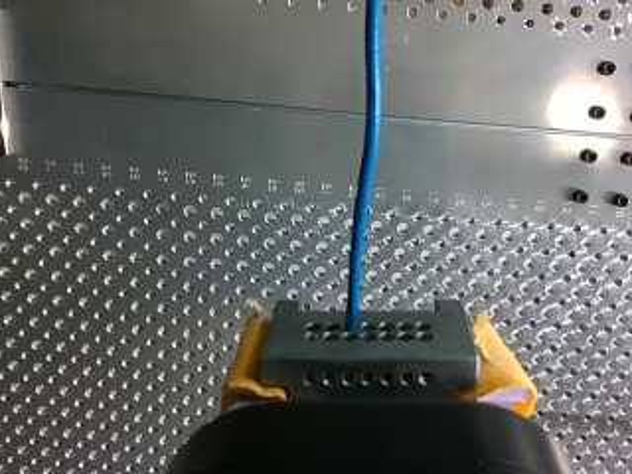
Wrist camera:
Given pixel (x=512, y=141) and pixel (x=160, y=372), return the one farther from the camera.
pixel (x=160, y=372)

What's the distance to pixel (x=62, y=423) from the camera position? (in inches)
20.1 inches

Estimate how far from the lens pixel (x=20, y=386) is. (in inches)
19.8 inches

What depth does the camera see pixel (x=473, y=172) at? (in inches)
16.9 inches

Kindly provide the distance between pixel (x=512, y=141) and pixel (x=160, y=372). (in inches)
13.0 inches

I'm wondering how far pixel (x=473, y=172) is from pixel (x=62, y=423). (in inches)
15.5 inches

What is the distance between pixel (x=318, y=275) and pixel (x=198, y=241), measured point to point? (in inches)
3.7 inches

